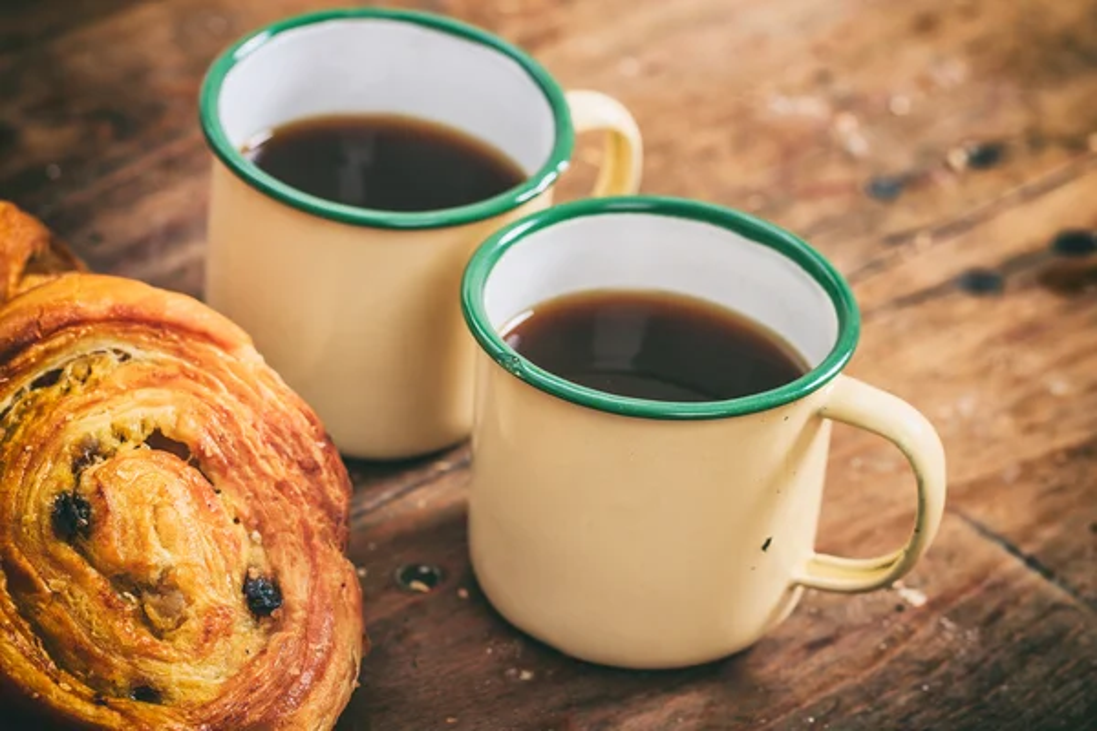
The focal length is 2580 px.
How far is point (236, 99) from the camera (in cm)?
61.4
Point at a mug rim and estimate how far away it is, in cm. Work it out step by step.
Position in the image: (666, 211)
Edge pixels: (461, 291), (860, 320)
Size in the image = sqrt((860 - 461)^2 + (320 - 291)^2) = 400 px
Real size: about 8.6 cm
Distance = focal length * real size / size in the image = 2580 * 8.6 / 400 = 55.5 cm
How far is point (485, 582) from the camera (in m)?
0.582
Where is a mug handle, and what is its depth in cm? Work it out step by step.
Position in the image: (926, 472)
Edge pixels: (869, 591), (894, 397)
Size in the image = sqrt((894 - 869)^2 + (591 - 397)^2) = 196 px
Real size: about 4.1 cm
Distance = focal length * real size / size in the image = 2580 * 4.1 / 196 = 54.0 cm
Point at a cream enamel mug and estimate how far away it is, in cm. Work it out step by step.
Position in the image: (668, 472)
Edge pixels: (642, 198), (690, 662)
Size in the image = sqrt((690 - 642)^2 + (662 - 198)^2) = 466 px
Real size: about 10.0 cm
Distance = focal length * real size / size in the image = 2580 * 10.0 / 466 = 55.4 cm
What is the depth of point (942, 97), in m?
0.766
